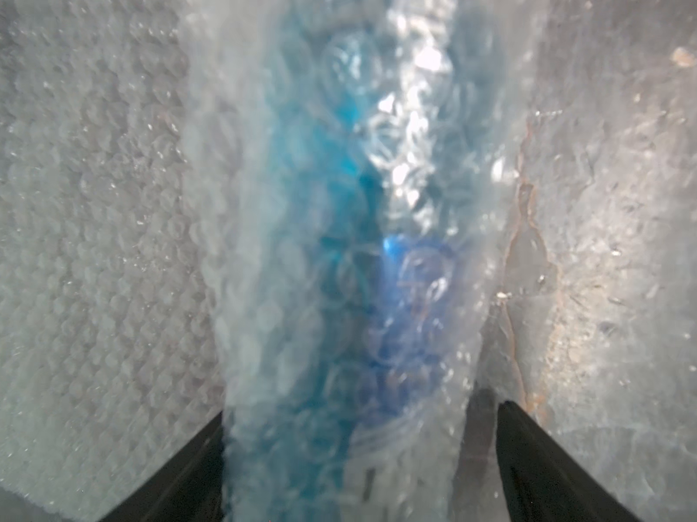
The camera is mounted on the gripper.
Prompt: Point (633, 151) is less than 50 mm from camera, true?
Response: Nope.

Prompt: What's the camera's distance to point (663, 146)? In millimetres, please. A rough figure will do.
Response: 74

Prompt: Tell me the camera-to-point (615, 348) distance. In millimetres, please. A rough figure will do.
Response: 85

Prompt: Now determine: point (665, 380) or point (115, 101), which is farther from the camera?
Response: point (115, 101)

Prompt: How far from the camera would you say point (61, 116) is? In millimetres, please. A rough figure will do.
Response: 133

